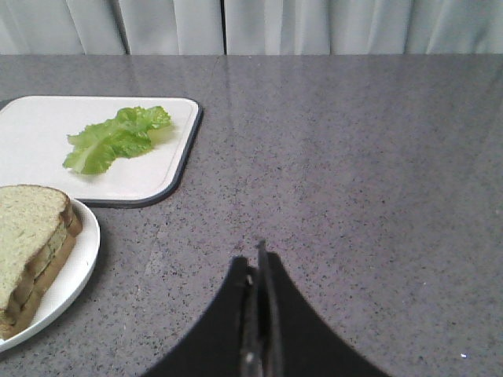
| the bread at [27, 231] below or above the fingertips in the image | Above. |
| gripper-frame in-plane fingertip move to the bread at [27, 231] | 20.2 cm to the left, 9.5 cm down. |
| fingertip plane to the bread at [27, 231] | 21.1 cm. |
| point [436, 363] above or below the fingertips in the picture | Below. |
